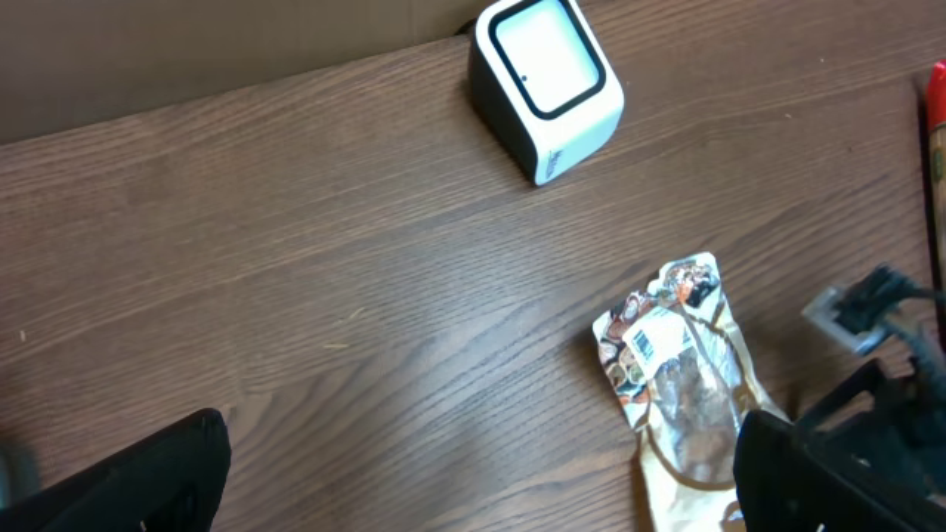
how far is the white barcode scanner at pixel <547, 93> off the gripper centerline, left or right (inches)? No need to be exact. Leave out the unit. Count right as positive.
2

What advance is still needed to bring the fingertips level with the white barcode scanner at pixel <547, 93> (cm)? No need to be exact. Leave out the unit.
30

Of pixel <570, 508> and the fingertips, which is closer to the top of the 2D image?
the fingertips

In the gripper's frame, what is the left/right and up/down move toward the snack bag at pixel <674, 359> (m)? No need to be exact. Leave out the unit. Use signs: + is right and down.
[0.16, 0.16]

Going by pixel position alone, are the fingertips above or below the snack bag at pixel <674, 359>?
below

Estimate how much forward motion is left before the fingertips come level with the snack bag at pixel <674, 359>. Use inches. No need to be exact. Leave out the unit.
9

